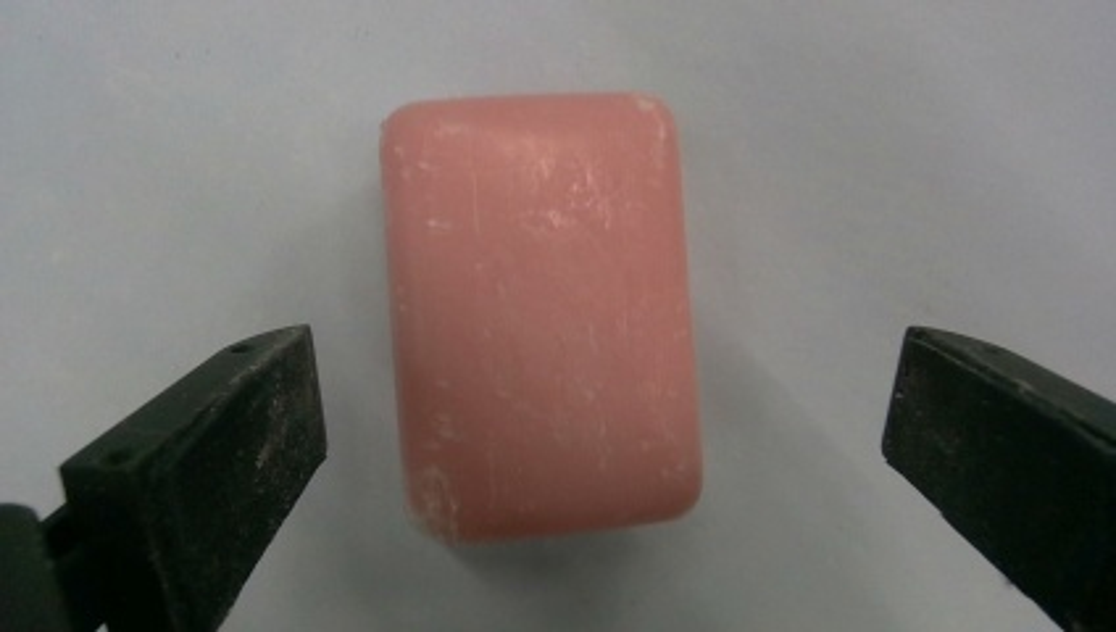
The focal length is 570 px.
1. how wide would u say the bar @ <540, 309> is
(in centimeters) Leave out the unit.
4.9
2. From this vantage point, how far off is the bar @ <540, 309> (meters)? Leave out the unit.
0.093
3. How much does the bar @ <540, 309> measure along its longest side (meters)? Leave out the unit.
0.072
